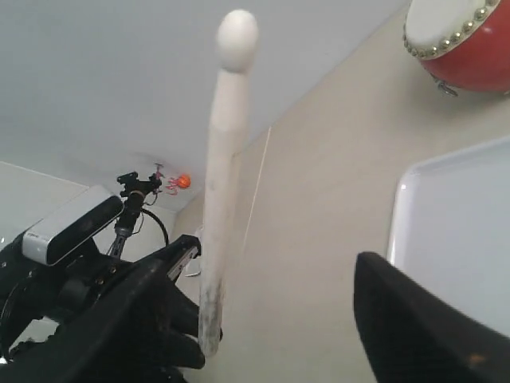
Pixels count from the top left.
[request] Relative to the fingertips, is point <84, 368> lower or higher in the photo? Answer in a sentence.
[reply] Point <84, 368> is lower in the photo.
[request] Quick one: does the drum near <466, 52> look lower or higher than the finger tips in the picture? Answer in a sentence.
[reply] The drum near <466, 52> is higher in the picture.
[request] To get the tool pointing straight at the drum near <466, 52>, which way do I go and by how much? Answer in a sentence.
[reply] You point straight at the drum near <466, 52> after moving 18.1 centimetres to the right and 5.5 centimetres up.
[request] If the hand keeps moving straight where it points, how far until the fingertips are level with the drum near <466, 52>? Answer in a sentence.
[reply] The forward offset of the drum near <466, 52> from the gripper's fingertips along the tool axis is 24.8 centimetres.
